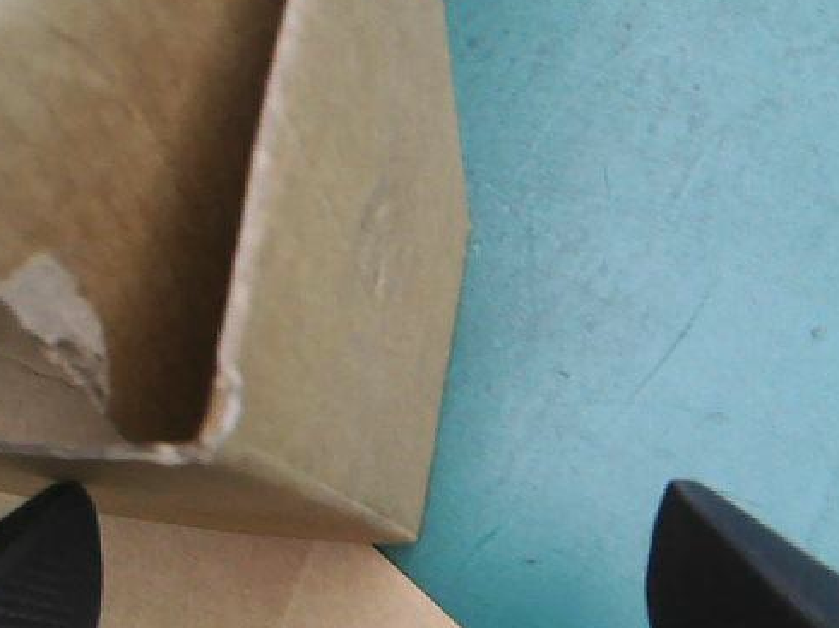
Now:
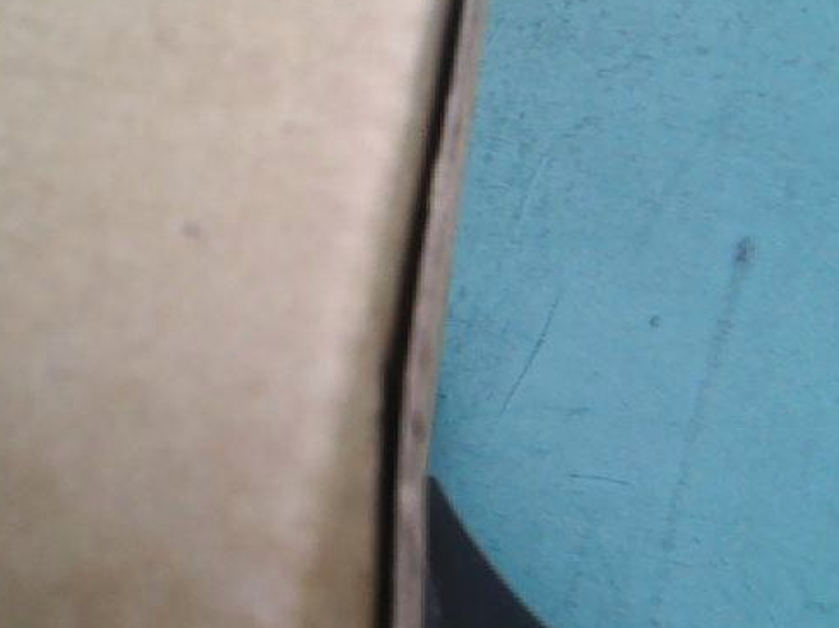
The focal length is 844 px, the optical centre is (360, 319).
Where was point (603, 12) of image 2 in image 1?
out of view
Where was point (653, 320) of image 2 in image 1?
[815, 331]
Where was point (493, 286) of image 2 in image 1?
[637, 267]
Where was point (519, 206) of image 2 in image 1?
[679, 185]
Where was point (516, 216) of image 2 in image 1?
[673, 195]
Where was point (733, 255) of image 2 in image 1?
out of view
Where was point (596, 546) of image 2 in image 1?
hidden
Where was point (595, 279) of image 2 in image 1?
[754, 276]
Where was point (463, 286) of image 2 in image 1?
[603, 262]
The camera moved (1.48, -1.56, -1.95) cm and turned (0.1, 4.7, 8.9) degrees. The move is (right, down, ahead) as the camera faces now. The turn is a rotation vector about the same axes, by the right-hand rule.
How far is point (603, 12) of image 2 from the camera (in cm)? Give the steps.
Match in image 1: out of view, so can't triangulate
Estimated depth ≈ 31.0 cm
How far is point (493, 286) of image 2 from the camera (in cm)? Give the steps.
Match in image 1: (637, 267)
Lens distortion: small
With the camera's turn undone = (637, 267) rotated by (-0.1, -4.7, -8.9) degrees = (551, 234)
Shift in x = 551 − 493 = 58 px
Pixels from centre = 551 − 360 = 191 px
Depth = (focal length × move right − pixels from centre × move ahead) / shift = (844 × 1.48 − 191 × (-1.95)) / 58 = (1249.12 − (-372.45)) / 58 = 1621.57 / 58 = 28.0 cm
